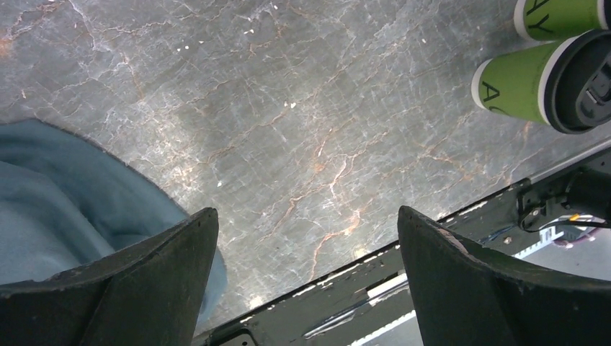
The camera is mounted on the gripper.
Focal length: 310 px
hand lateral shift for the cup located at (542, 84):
Right 21.3 centimeters.
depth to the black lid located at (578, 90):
25.9 centimeters.
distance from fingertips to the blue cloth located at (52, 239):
17.7 centimeters.
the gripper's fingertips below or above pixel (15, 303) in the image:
Above.
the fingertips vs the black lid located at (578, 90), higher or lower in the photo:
Lower.
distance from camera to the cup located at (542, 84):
28.0 centimeters.
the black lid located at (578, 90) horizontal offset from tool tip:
Right 22.8 centimeters.
